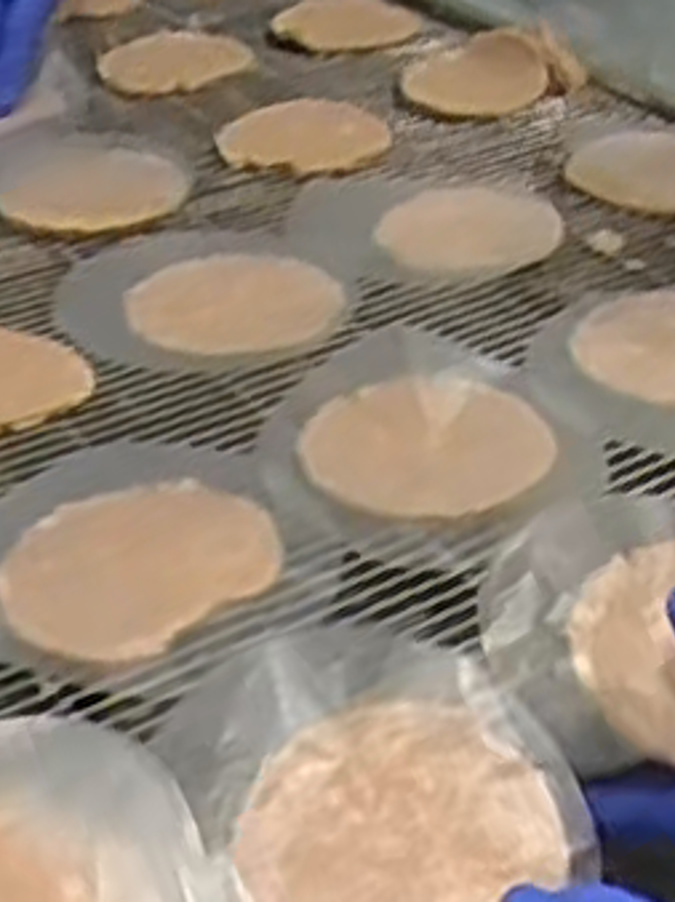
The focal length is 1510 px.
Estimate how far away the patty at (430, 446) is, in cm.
52.7
